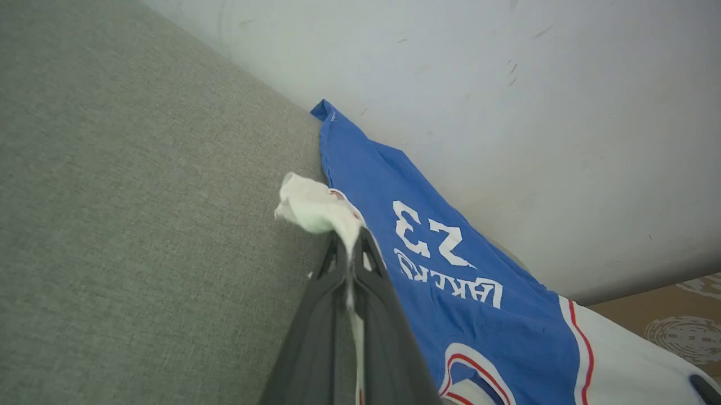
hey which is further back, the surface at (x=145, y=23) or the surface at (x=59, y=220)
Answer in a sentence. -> Out of the surface at (x=145, y=23) and the surface at (x=59, y=220), the one further from the camera is the surface at (x=145, y=23).
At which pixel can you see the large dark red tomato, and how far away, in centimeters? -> I'd need a view that shows the large dark red tomato, and this one doesn't.
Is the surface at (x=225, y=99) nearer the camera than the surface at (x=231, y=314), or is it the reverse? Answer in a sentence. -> Of the surface at (x=225, y=99) and the surface at (x=231, y=314), the lower depth value goes to the surface at (x=231, y=314).
